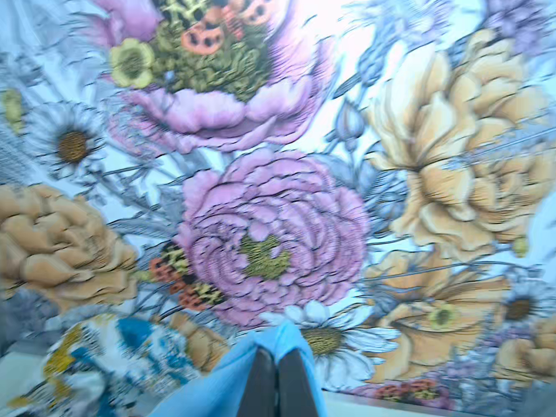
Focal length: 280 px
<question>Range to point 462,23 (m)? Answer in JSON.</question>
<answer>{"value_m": 0.351}</answer>
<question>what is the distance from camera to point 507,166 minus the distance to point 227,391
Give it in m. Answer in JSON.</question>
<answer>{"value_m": 0.329}</answer>
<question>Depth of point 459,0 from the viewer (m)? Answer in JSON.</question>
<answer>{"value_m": 0.340}</answer>
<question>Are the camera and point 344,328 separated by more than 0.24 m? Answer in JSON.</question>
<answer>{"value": true}</answer>
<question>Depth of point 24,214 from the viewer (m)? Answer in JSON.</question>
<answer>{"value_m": 0.469}</answer>
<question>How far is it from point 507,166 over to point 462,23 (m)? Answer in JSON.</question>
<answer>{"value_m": 0.218}</answer>
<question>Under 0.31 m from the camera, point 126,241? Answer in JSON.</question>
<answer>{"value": false}</answer>
